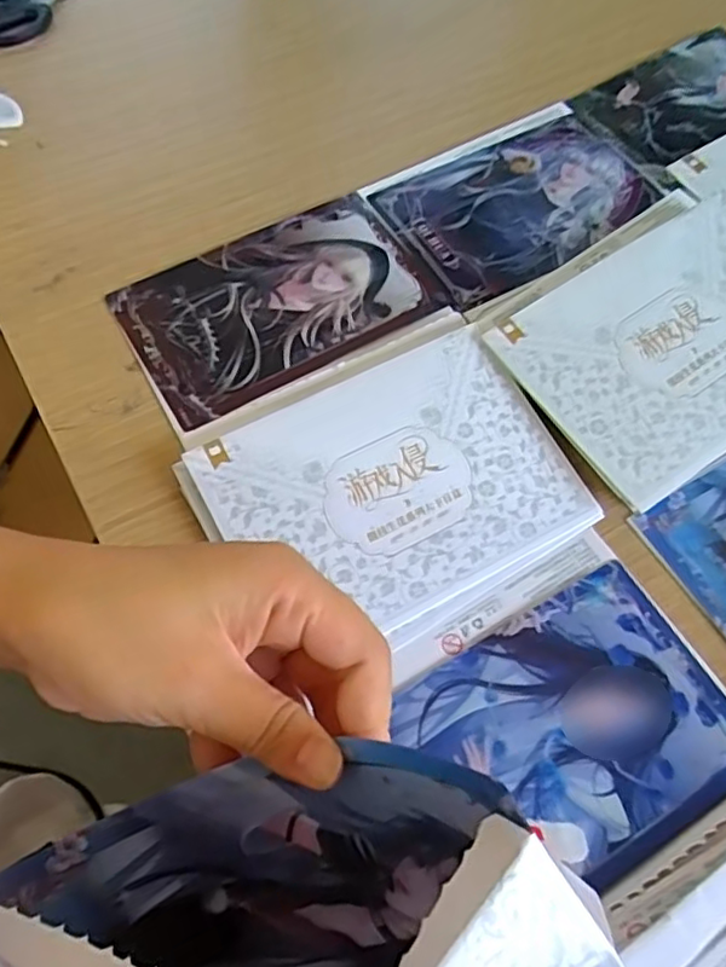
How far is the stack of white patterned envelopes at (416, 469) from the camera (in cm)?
35.3
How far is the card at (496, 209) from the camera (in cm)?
45.3
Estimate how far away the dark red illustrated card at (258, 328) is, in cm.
41.0
